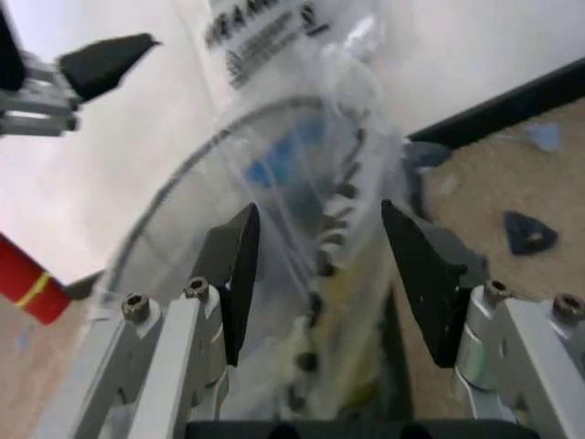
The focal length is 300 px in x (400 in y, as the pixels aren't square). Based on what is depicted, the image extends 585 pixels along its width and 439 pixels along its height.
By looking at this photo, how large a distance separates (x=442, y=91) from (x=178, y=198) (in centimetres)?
42.1

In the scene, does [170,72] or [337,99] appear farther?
[170,72]

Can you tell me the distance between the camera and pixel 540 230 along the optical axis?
15.14 inches

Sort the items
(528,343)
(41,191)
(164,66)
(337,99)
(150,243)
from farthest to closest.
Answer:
(41,191)
(164,66)
(150,243)
(337,99)
(528,343)

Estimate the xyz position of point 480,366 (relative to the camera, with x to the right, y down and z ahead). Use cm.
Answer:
(5.3, 3.0, 8.0)

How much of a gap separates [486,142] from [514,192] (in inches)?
3.77

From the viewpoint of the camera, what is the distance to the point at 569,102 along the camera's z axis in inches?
18.12

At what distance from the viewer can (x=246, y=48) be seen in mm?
357

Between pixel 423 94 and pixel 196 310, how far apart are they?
496 mm

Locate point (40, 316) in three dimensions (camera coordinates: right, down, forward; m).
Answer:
(-0.692, 0.199, 0.816)

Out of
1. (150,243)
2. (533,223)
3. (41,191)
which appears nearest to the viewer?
(150,243)

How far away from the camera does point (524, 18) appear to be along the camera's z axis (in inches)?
16.13

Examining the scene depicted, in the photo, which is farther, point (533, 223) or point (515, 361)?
point (533, 223)

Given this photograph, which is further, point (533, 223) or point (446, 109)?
point (446, 109)

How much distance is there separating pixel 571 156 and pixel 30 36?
0.820m

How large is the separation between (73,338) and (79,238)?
205 mm

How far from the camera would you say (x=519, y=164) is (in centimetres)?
44.8

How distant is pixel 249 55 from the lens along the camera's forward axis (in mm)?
361

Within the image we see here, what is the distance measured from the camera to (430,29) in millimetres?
423

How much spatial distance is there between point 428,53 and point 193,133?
15.67 inches

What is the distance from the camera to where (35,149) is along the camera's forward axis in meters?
0.569

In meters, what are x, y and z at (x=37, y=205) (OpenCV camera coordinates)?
(-0.558, -0.027, 0.650)

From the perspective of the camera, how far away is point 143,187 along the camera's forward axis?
1.993 feet
